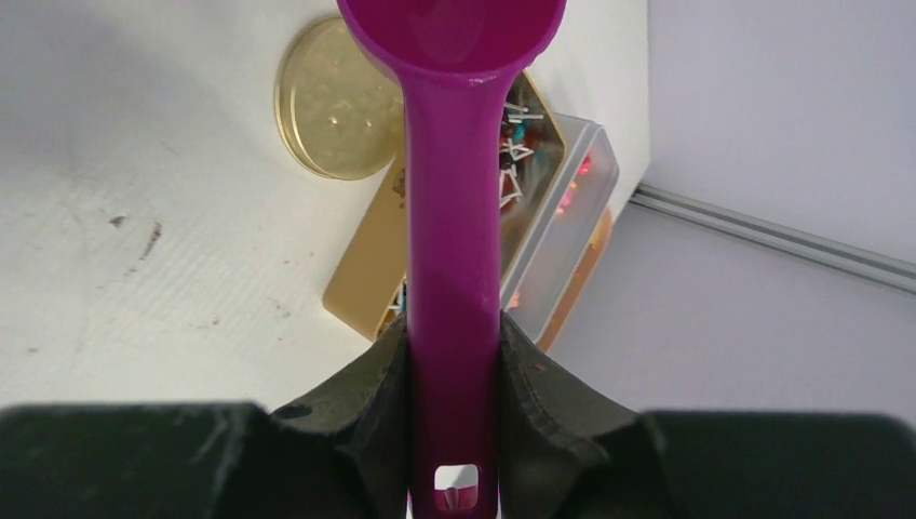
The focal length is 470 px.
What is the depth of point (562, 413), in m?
0.07
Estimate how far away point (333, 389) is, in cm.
8.5
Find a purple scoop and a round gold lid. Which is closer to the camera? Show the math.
Purple scoop: pixel (453, 45), depth ~ 10.9 cm
Round gold lid: pixel (338, 102), depth ~ 23.7 cm
Compare the depths: 10.9 < 23.7
Closer to the camera: purple scoop
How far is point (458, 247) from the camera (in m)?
0.11
